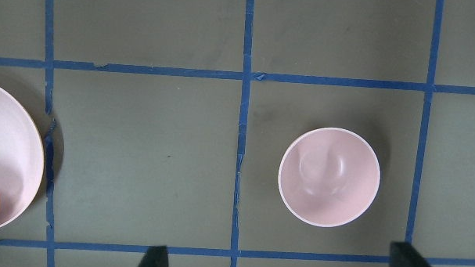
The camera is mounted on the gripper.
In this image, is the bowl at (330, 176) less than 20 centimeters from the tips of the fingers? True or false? False
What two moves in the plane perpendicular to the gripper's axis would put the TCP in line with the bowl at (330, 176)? Right: 9.1 centimeters, down: 4.6 centimeters
